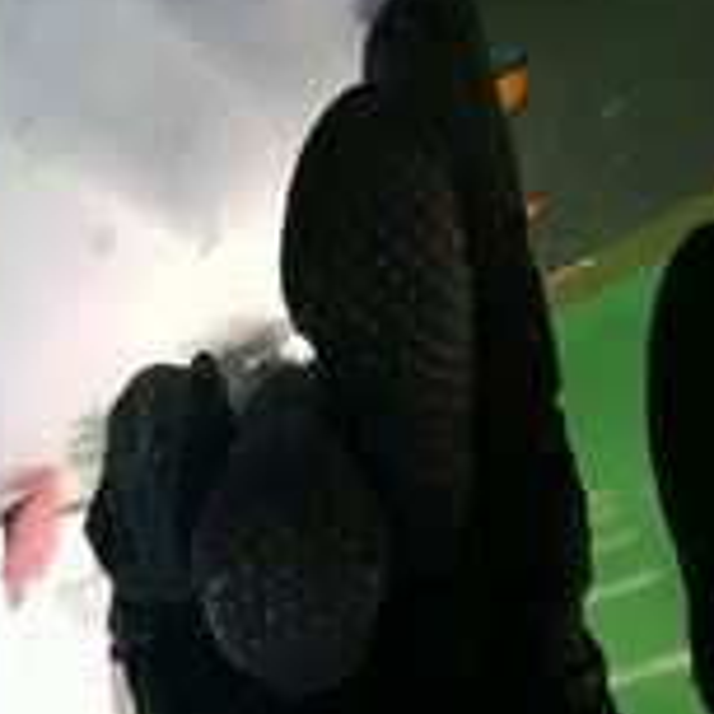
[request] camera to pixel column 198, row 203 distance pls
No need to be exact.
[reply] about 5 in
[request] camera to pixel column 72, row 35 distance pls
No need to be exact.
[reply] about 3 in
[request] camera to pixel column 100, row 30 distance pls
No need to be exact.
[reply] about 3 in
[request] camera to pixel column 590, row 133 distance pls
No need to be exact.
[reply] about 7 in
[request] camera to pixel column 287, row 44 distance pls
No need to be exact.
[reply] about 4 in
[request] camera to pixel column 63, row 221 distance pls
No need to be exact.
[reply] about 5 in
